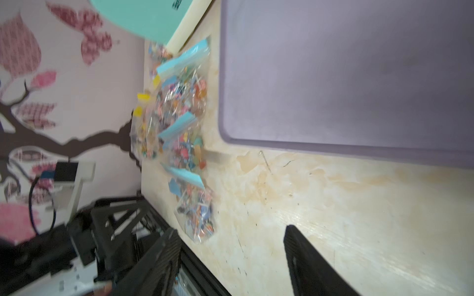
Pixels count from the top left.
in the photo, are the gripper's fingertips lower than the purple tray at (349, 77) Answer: yes
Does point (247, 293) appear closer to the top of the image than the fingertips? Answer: no
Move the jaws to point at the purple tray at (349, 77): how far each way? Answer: right: 11.4 centimeters, up: 6.9 centimeters
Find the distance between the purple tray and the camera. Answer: 16.2 centimeters
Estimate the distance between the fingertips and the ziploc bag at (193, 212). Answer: 27.1 centimeters
